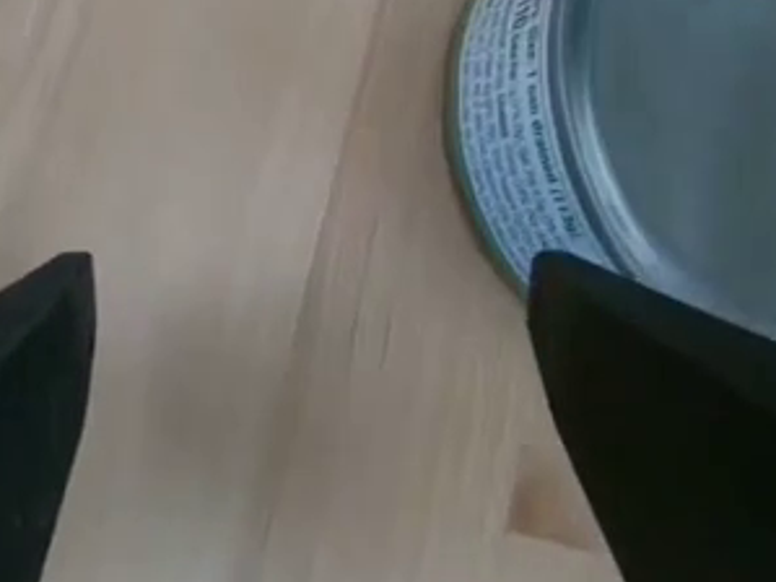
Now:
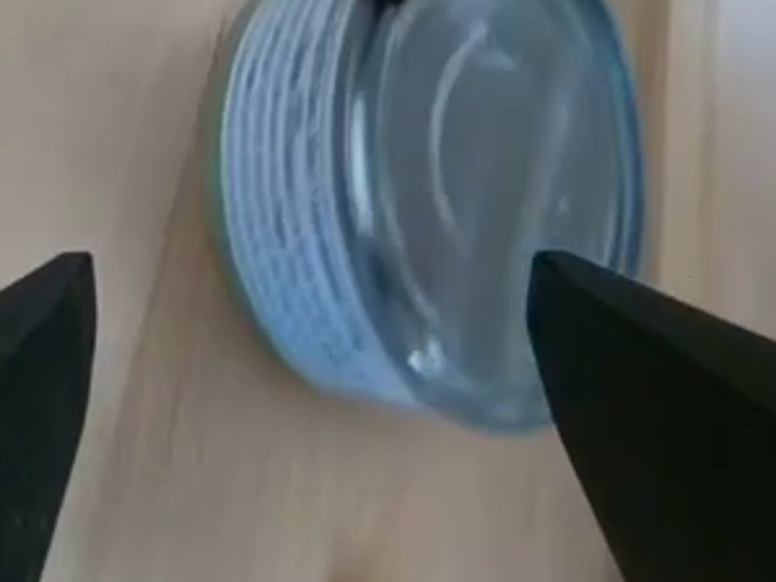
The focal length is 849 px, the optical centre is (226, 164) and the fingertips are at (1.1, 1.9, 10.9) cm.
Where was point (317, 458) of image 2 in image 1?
[507, 362]
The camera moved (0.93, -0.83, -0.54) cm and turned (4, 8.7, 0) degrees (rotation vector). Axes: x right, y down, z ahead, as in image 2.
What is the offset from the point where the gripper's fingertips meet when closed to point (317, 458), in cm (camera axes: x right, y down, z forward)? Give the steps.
Same point in image 1: (507, 362)
Lens distortion: small
Without the rotation = (507, 362) rotated by (-4, -8.7, 0) degrees = (374, 417)
Parallax in x = 374 − 317 = 57 px
Pixels from centre = 374 − 226 = 148 px
Depth = (focal length × move right − pixels from centre × move ahead) ÷ parallax = (849 × 0.93 − 148 × (-0.54)) ÷ 57 = (789.57 − (-79.92)) ÷ 57 = 869.49 ÷ 57 = 15.3 cm
Right of the camera = (x − centre x) × depth ÷ focal length = (317 − 226) × 15.3 ÷ 849 = 1.6 cm
Down from the camera = (y − centre y) × depth ÷ focal length = (458 − 164) × 15.3 ÷ 849 = 5.3 cm
Offset = (right, down, depth) − fingertips = (1.6, 5.3, 15.3) − (1.1, 1.9, 10.9) = (0.5, 3.4, 4.4) cm
Would the fingertips close on that exact spot? no
